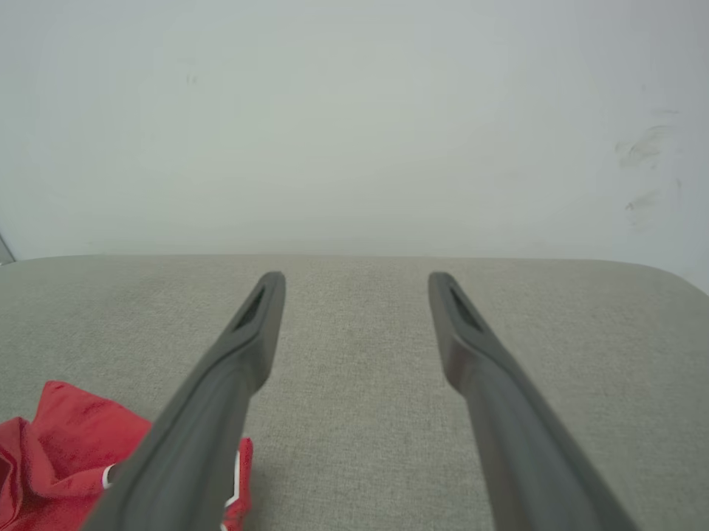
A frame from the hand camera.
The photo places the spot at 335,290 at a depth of 440 millimeters.
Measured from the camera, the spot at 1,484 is 197 millimeters away.
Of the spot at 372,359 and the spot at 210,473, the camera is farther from the spot at 372,359.
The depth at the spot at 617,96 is 525 millimeters.
